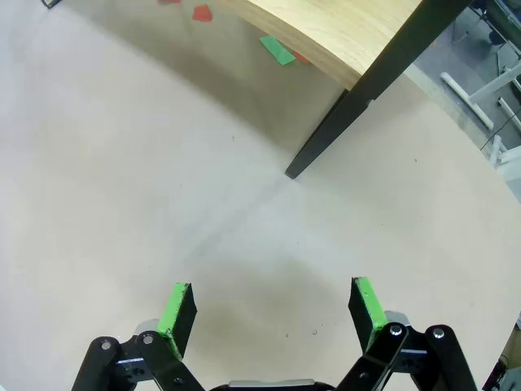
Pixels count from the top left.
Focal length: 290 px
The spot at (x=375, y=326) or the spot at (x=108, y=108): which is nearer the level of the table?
It's the spot at (x=108, y=108).

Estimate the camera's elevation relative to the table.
It's 25.7 centimetres up.

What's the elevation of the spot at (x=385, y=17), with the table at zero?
Its height is 16.2 centimetres.

